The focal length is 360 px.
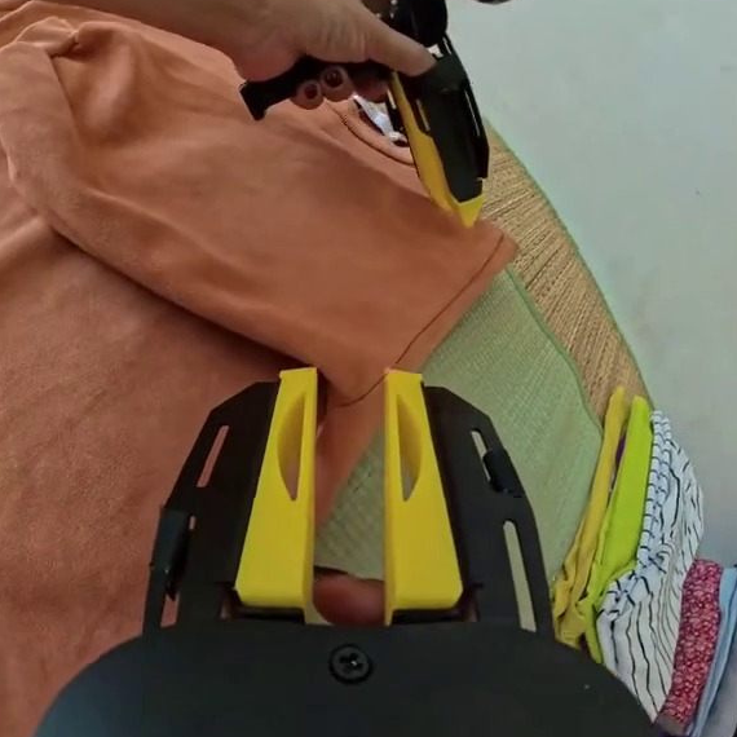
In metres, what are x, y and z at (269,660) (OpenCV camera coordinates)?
(-0.014, 0.043, 0.042)

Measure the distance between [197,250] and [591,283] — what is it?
2.377ft

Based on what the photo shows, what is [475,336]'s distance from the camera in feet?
1.280

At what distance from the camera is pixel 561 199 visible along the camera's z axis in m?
0.641

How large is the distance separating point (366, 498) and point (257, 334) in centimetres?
14.3

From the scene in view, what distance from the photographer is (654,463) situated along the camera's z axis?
0.445m

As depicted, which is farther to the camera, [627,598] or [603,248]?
[603,248]

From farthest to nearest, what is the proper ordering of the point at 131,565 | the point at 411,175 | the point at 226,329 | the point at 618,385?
1. the point at 618,385
2. the point at 411,175
3. the point at 226,329
4. the point at 131,565

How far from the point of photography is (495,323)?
0.419 metres

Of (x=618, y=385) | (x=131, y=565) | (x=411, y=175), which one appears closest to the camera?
(x=131, y=565)

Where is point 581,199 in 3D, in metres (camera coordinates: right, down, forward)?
(0.429, -0.340, 0.615)

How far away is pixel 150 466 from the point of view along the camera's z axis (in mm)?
184

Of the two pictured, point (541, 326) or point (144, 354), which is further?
point (541, 326)

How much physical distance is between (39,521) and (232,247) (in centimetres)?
22.3

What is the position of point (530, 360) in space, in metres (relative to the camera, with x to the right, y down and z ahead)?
(0.208, -0.012, 0.438)

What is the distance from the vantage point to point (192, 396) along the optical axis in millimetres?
210

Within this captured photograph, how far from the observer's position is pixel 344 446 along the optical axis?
0.252 metres

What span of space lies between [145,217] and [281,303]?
122 millimetres

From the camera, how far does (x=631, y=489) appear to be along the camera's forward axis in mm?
423

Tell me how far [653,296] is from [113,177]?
0.884m

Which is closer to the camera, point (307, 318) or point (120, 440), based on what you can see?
point (120, 440)

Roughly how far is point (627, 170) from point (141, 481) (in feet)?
2.745

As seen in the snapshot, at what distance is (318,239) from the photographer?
29.8 cm
